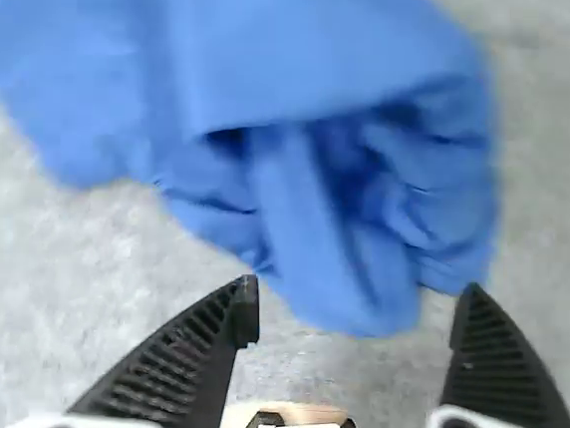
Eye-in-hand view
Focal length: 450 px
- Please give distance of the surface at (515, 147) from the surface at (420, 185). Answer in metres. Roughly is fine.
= 0.06
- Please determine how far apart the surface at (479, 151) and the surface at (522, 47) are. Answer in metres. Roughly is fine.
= 0.06
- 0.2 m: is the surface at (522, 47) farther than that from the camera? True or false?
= true
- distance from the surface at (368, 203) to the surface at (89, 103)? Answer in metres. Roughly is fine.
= 0.16
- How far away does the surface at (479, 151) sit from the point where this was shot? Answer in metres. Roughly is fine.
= 0.24
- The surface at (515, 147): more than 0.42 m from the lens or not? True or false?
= false
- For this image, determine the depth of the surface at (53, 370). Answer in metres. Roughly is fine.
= 0.27
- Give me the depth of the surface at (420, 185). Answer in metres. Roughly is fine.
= 0.24
